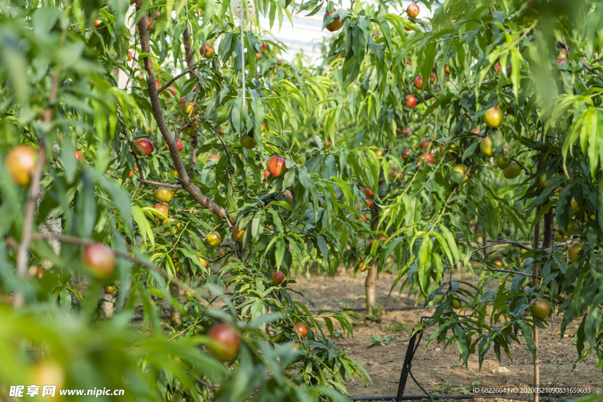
Operator: How wide does the tree branch @ <35, 184> measure?
Robot: 15 millimeters
Operator: How wide is the bare twig @ <118, 253> from the gripper's point of view?
Robot: 8 millimeters
